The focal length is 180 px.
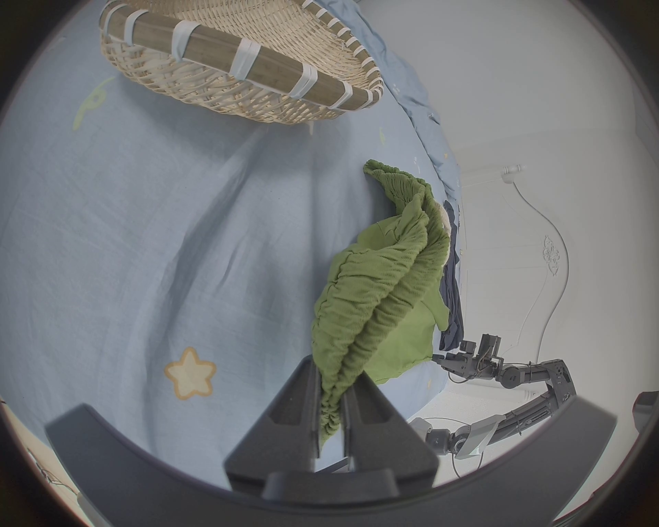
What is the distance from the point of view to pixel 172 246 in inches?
3.50

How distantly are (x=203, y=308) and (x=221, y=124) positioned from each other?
142 mm

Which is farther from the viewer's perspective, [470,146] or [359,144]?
[470,146]

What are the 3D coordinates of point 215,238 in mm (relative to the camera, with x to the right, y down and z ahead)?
(-78, -17, 109)

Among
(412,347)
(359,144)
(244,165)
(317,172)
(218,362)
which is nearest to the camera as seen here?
(218,362)

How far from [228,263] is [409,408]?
51.9cm

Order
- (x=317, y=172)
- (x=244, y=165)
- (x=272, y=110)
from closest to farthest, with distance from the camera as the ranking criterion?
(x=272, y=110) < (x=244, y=165) < (x=317, y=172)

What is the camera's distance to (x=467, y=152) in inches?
48.30

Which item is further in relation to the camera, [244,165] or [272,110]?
[244,165]

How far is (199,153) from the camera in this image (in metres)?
0.098

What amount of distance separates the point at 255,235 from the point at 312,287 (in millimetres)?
69

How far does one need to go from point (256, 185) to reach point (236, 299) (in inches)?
3.51

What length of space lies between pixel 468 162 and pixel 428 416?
1.830 metres

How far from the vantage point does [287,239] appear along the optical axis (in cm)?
15.0

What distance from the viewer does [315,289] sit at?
167 mm

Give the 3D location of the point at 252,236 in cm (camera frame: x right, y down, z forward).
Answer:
(-5.8, -2.1, 12.8)

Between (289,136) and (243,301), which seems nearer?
(243,301)

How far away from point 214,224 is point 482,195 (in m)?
1.489

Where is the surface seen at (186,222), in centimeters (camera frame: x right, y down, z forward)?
(-9.3, -2.7, 9.5)

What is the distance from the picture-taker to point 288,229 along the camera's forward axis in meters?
0.151

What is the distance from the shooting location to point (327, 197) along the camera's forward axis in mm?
186

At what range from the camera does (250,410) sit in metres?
0.111

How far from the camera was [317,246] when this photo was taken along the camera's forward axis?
172 mm
